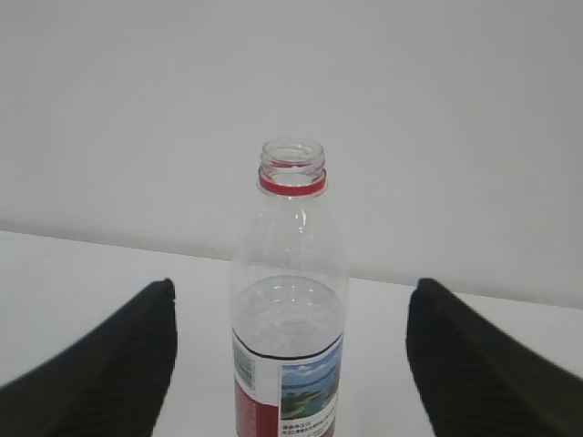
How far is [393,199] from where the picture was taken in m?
0.442

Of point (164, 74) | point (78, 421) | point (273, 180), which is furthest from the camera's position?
point (164, 74)

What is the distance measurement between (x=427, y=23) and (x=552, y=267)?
0.272 m

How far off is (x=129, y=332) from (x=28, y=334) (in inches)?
14.92

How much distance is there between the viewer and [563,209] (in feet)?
1.369

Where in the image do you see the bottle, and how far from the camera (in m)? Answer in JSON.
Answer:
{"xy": [291, 309], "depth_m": 0.219}

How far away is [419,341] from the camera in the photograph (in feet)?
0.359

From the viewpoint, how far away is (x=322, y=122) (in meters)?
0.416

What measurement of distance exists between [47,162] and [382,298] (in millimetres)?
387

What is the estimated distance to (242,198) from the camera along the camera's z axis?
18.62 inches

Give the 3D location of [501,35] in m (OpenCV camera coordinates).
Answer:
(0.163, -0.131, 0.354)

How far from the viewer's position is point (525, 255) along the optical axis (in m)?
0.448

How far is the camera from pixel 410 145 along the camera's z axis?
0.412 meters

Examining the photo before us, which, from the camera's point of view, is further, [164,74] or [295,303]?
[164,74]

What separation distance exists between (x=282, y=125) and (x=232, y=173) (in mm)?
77

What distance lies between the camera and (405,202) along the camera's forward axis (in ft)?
1.449

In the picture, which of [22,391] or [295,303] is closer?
[22,391]

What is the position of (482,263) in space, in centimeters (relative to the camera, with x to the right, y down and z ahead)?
(19.3, 6.3, 46.1)
